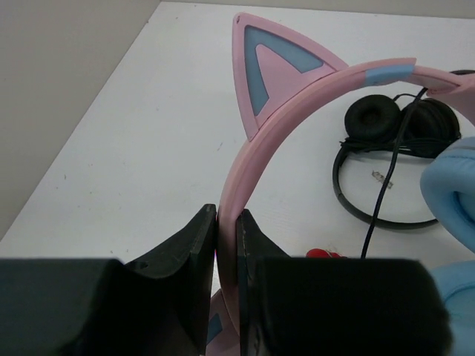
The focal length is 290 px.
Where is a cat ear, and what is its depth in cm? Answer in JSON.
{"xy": [277, 62], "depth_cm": 13.3}
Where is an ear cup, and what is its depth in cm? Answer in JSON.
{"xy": [373, 119], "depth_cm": 37.3}
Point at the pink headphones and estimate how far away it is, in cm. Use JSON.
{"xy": [287, 76], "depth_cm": 13.3}
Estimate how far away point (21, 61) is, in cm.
44.2
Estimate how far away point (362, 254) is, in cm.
35.0
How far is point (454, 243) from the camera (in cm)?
33.3
